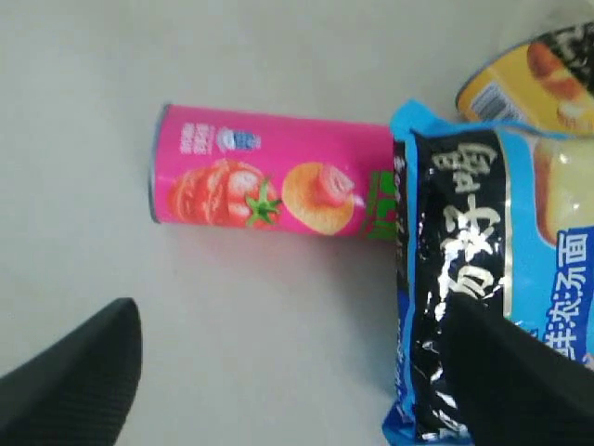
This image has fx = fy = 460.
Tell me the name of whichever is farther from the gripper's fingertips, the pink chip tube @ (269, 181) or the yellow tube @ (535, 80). The yellow tube.
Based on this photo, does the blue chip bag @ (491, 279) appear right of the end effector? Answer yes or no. Yes.
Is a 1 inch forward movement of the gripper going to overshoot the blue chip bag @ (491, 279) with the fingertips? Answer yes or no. No.
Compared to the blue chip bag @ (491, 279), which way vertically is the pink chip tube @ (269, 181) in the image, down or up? Up.
